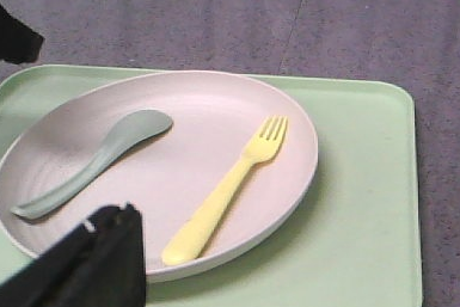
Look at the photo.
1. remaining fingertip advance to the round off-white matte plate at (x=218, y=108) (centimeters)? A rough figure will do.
About 37 centimeters along the axis.
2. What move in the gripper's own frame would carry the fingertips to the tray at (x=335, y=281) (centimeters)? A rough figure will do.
The fingertips will meet the tray at (x=335, y=281) after a gripper-frame move of 2 centimeters to the right, 17 centimeters down and 19 centimeters forward.
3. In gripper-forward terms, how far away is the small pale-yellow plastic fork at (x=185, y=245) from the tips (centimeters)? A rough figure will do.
Approximately 21 centimeters.
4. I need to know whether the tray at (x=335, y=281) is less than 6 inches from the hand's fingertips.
No.
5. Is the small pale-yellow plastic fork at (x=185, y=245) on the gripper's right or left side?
I'd say left.
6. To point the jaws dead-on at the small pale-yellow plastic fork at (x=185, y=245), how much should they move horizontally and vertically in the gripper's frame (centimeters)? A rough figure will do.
It's 7 centimeters to the left and 16 centimeters down in the gripper's frame.
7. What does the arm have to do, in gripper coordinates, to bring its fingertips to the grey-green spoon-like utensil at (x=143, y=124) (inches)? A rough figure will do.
In the tool frame, the offset from the fingertips to the grey-green spoon-like utensil at (x=143, y=124) is 5 inches to the left, 5 inches down and 13 inches forward.
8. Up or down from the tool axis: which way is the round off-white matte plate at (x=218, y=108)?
In the end effector's frame, the vertical direction toward the round off-white matte plate at (x=218, y=108) is down.
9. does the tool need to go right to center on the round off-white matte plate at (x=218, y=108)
No.
